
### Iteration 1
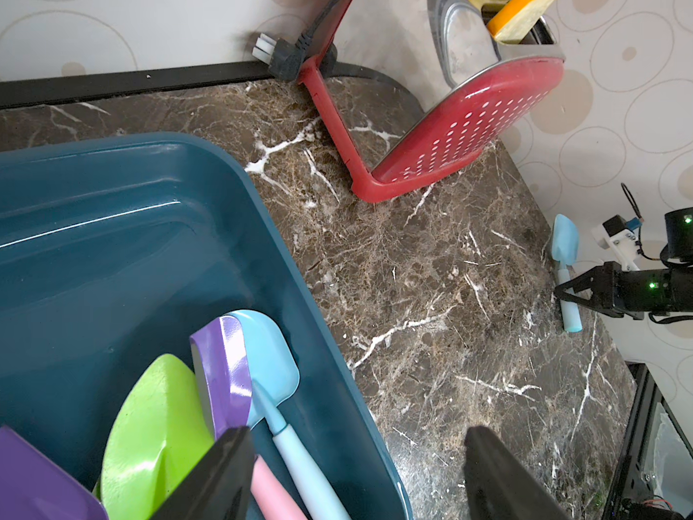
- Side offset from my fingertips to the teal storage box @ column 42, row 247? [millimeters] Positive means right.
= -225

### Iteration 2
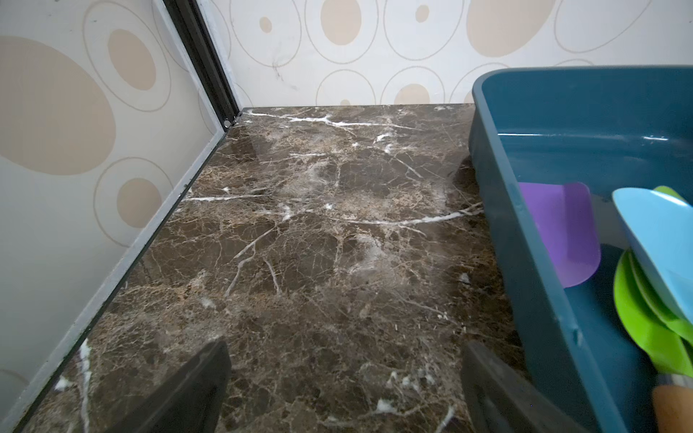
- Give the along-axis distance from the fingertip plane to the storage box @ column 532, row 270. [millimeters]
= 35
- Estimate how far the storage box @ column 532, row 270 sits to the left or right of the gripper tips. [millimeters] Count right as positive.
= 95
